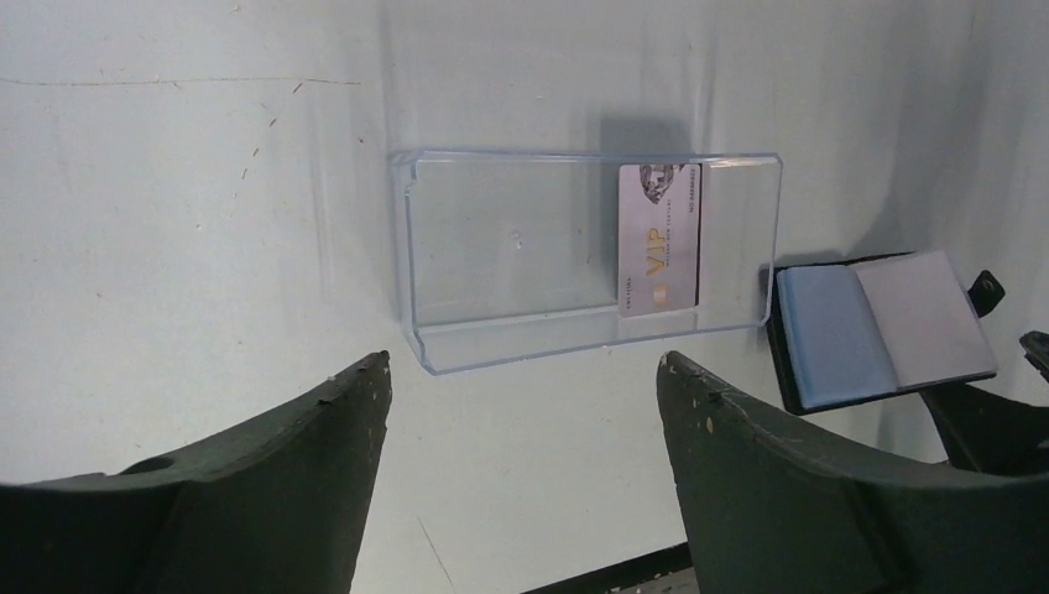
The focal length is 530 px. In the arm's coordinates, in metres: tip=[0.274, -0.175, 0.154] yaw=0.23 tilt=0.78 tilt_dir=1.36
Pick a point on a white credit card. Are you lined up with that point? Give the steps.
White credit card: at (661, 188)
Where the gripper would land if lowered vertically: (418, 287)
Gap right in the picture ≈ 0.134 m
Gap up in the picture ≈ 0.052 m
Picture right, in the arm's axes = (cos(yaw), sin(yaw)) = (cos(0.23), sin(0.23)) = (0.974, 0.228)
Picture up, in the arm's axes = (-sin(yaw), cos(yaw)) = (-0.228, 0.974)
Move = gap right * picture right + gap up * picture up = 0.134 * (0.974, 0.228) + 0.052 * (-0.228, 0.974) = (0.119, 0.081) m
Goal = tip + move = (0.274, -0.175) + (0.119, 0.081) = (0.393, -0.094) m
Distance to move = sqrt(0.119^2 + 0.081^2) = 0.144 m
Lined up (within 0.02 m)? 0.144 >= 0.02, so no
